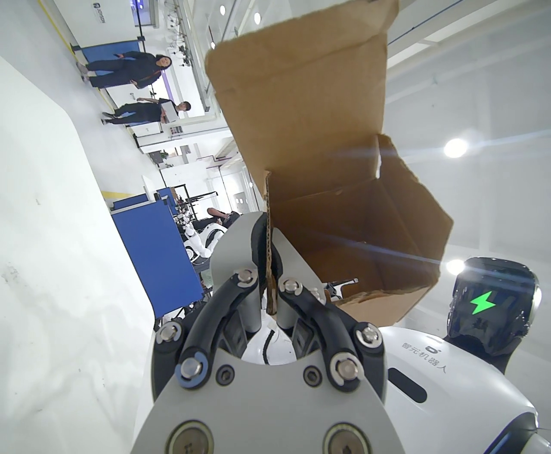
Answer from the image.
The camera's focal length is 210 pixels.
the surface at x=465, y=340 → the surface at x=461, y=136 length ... 198.5 inches.
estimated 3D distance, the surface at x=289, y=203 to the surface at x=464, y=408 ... 15.2 inches.
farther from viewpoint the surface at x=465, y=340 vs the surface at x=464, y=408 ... The surface at x=465, y=340.
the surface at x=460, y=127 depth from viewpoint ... 143.9 inches.
